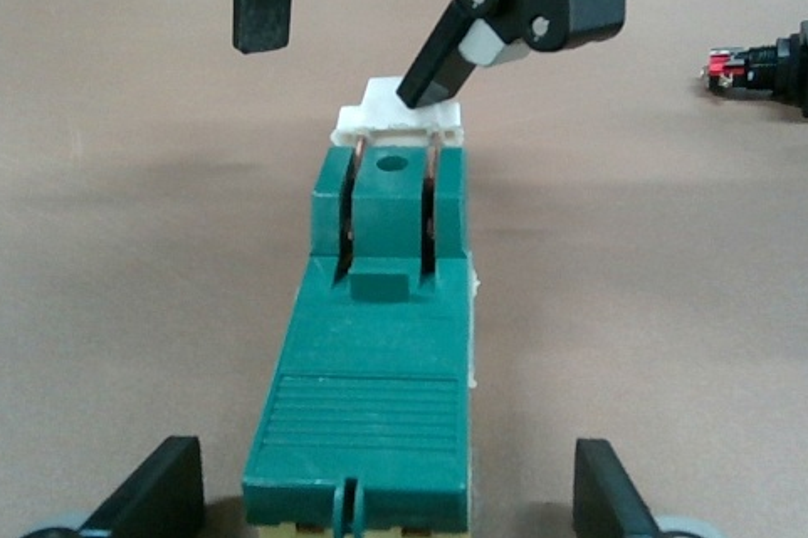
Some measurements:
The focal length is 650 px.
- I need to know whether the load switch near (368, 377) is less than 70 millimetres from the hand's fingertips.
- yes
